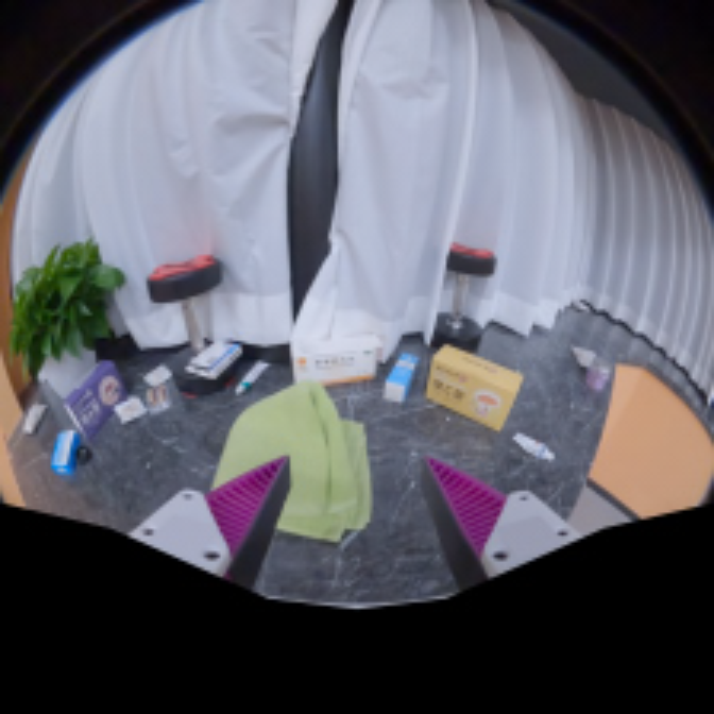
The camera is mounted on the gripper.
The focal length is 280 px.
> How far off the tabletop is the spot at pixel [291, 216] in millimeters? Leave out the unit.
329
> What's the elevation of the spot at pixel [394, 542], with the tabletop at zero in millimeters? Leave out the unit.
0
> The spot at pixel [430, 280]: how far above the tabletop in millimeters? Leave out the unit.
182
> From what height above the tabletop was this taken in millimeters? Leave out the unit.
356
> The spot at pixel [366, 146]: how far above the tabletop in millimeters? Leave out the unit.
467
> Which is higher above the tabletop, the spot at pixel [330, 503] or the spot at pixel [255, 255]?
spot at pixel [255, 255]
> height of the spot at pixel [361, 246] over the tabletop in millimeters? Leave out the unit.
269
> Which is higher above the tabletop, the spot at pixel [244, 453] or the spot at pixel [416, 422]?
spot at pixel [244, 453]
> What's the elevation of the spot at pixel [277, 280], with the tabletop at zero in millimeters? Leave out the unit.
207
